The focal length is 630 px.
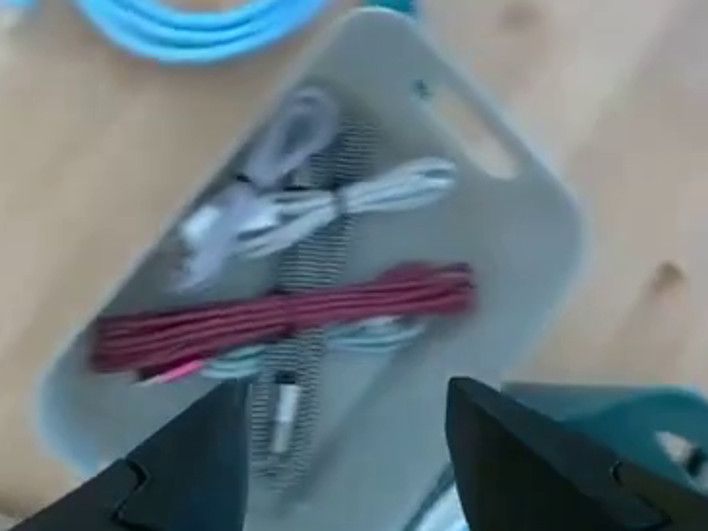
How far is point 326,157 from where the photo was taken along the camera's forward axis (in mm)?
290

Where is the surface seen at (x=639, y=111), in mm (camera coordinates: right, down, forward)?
(165, -90, 389)

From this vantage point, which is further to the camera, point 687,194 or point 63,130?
point 687,194

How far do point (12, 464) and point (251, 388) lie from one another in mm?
108

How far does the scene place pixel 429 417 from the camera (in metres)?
0.272

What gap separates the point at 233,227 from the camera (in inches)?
10.24

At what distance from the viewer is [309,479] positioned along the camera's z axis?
293 millimetres

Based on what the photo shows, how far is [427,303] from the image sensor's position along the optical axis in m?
0.288

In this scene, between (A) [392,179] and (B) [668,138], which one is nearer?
(A) [392,179]

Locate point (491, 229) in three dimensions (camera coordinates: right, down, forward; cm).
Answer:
(6.5, -1.7, 31.3)

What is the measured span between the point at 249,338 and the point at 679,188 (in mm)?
288

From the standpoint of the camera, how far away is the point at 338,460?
0.296 metres

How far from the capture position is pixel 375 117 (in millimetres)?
295

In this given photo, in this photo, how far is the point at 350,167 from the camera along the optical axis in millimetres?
293

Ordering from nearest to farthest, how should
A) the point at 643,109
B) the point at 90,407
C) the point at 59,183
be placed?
the point at 90,407 → the point at 59,183 → the point at 643,109

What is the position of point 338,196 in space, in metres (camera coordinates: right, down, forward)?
(-0.008, -0.030, 0.281)

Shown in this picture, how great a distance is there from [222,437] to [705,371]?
40.9 cm

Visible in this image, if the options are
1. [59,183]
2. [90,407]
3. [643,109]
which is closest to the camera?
[90,407]

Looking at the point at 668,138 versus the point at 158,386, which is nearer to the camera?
the point at 158,386

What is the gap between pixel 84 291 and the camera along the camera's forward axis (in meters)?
0.265

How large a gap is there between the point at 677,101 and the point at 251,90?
0.867ft

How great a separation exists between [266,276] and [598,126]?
217 mm

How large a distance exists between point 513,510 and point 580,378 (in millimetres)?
312
